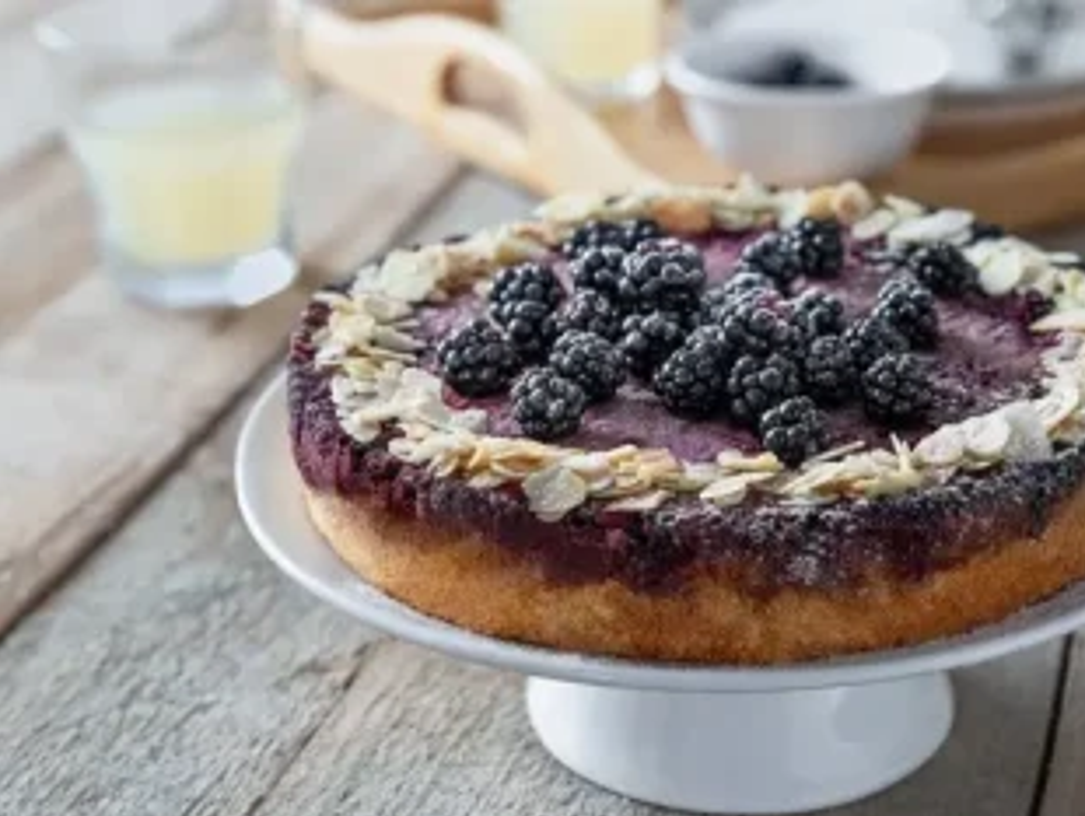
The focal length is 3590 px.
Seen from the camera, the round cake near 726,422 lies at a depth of 39.6 inches.
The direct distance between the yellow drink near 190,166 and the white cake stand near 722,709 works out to 17.1 inches.
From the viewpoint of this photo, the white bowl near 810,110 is 51.9 inches away.
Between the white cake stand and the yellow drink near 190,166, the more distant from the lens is the yellow drink.
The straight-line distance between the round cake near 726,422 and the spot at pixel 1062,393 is 3.7 inches.
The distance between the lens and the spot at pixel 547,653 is 38.2 inches.
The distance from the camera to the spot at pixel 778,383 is 39.1 inches.
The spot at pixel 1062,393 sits 39.5 inches from the camera.
